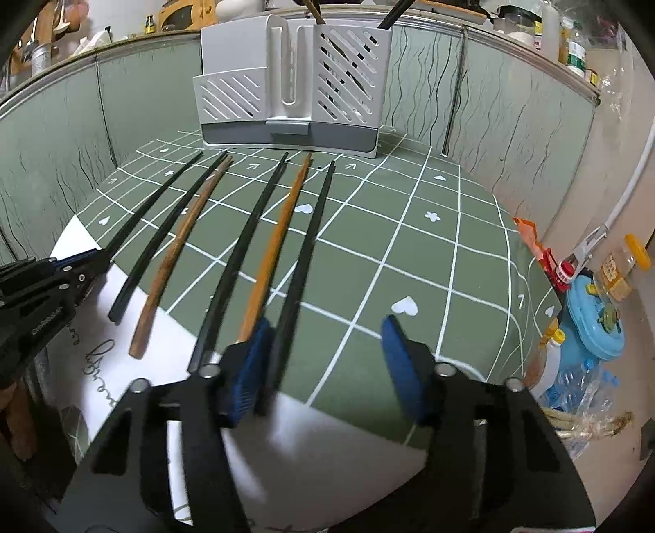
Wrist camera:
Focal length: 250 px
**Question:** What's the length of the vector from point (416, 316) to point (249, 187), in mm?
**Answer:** 181mm or so.

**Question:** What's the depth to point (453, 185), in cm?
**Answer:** The camera is 25.5cm from point (453, 185).

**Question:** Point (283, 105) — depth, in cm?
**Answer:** Point (283, 105) sits about 25.9cm away.

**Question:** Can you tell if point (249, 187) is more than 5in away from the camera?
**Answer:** yes

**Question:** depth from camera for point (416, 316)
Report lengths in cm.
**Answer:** Its depth is about 13.3cm.

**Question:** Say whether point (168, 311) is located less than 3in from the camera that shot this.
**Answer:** no

